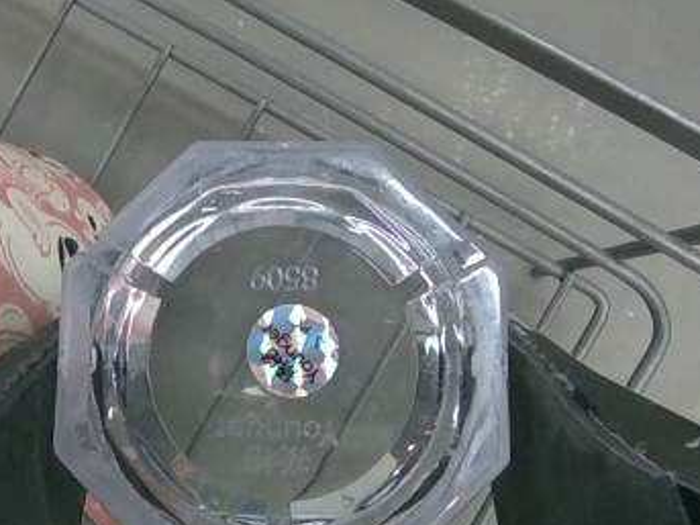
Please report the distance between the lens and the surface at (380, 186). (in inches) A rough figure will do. Around 4 in
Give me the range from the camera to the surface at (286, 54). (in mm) Around 228 mm
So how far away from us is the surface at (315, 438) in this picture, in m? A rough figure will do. Around 0.11 m
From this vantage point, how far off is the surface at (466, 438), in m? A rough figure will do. Around 0.09 m
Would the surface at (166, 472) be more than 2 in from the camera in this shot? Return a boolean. True
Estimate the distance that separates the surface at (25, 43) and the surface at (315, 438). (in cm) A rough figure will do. Around 17 cm
